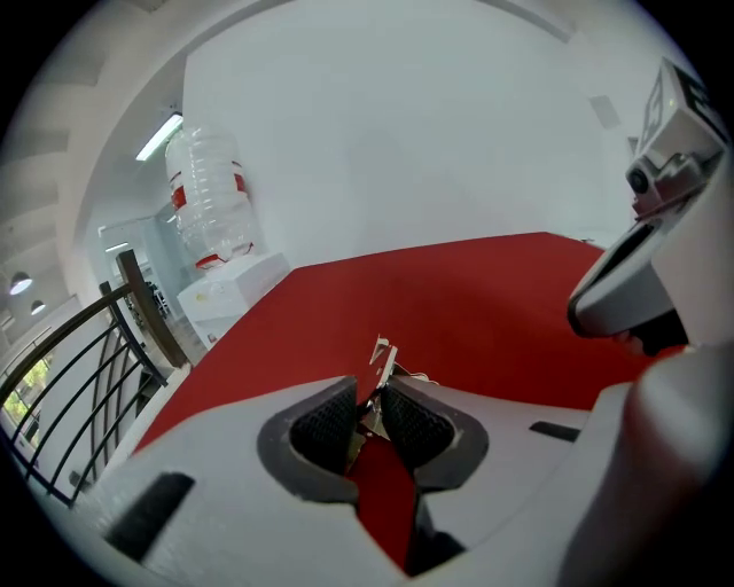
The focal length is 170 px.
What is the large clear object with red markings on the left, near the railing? It is a large clear plastic water bottle sitting on a white dispenser.
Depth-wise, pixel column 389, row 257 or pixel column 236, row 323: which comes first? pixel column 236, row 323
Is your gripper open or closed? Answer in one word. Closed
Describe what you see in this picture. A black-fingered gripper holds a small, thin metallic-looking item over a red surface, with a white robot arm to the right, a white wall behind, and a water dispenser and a railing to the left.
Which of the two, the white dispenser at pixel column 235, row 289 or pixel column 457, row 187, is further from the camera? pixel column 457, row 187
